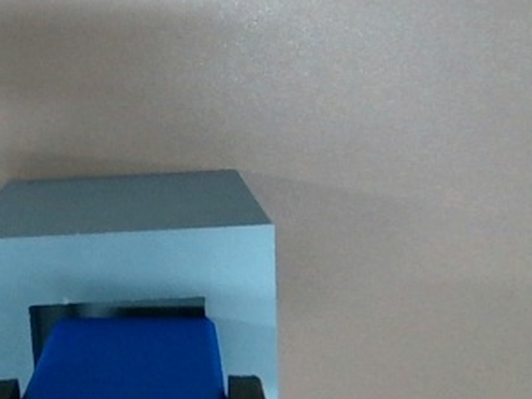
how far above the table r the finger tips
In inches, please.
4.7 inches
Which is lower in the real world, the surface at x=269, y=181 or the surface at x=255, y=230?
the surface at x=269, y=181
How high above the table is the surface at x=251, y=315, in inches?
3.1 inches
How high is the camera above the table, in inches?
10.3 inches
